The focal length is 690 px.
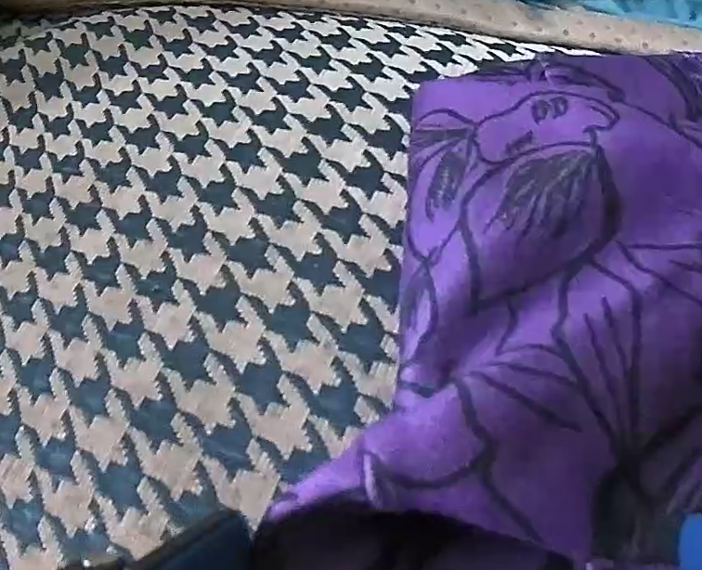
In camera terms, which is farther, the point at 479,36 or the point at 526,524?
the point at 479,36

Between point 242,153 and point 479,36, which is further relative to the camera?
point 479,36

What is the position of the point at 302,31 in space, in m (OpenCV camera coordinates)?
(-0.027, -0.124, 0.324)

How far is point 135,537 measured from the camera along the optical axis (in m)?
0.17

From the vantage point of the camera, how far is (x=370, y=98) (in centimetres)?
28.2

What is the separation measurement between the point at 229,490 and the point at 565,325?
0.10m

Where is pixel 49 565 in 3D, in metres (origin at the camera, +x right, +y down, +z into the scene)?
(-0.087, 0.074, 0.168)

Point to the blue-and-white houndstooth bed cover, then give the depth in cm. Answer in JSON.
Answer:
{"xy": [42, 292], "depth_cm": 23.2}

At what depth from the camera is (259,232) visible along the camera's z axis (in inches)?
9.46

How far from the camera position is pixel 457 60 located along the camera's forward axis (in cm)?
30.0

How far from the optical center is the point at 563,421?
0.481ft

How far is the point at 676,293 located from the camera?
6.61 inches

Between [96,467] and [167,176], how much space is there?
11.9 cm

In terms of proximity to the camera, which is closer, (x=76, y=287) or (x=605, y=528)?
(x=605, y=528)

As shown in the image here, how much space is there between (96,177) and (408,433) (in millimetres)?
184

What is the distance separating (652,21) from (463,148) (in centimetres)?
17.5

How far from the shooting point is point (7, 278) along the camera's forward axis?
0.781 feet

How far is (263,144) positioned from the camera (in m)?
0.27
